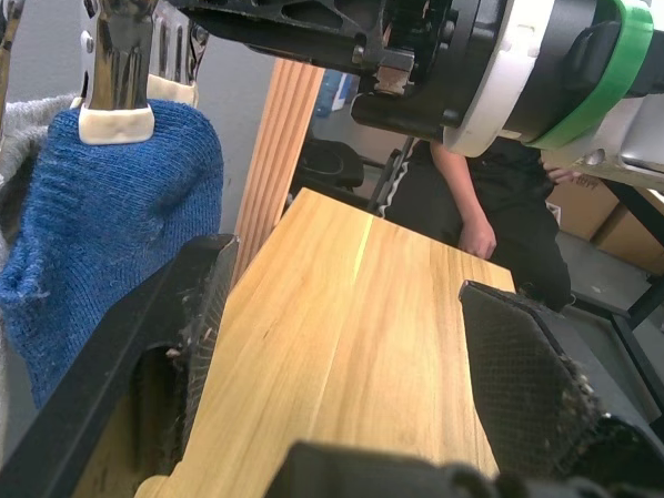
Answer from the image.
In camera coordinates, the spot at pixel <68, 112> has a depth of 85 millimeters.
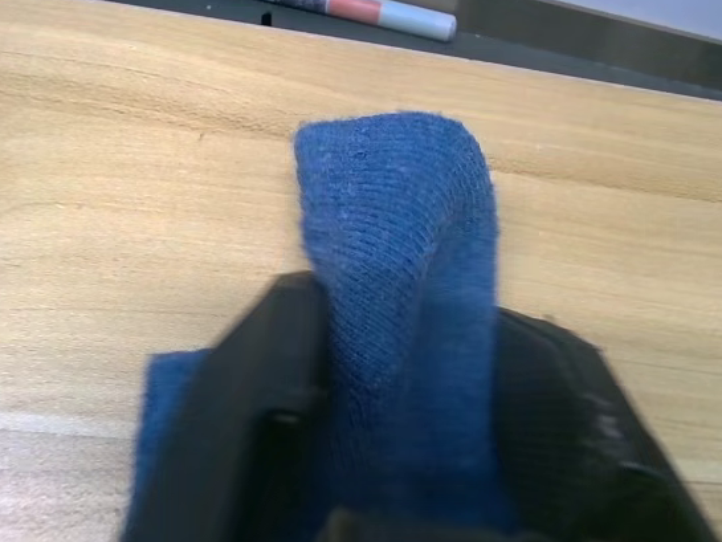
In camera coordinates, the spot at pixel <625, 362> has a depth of 111 millimeters.
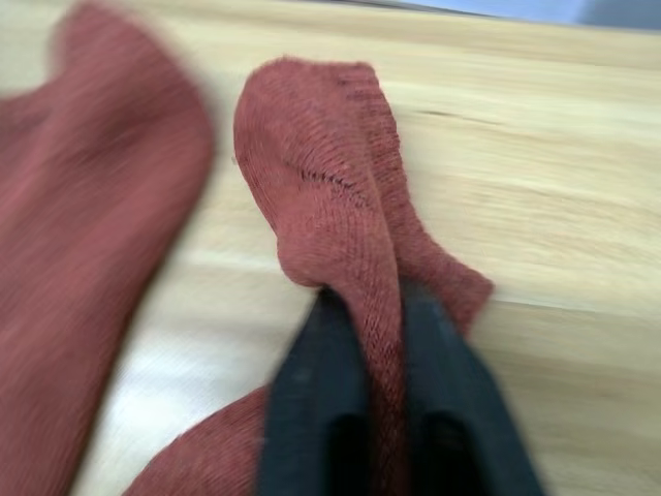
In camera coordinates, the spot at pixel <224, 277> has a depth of 105 millimeters.
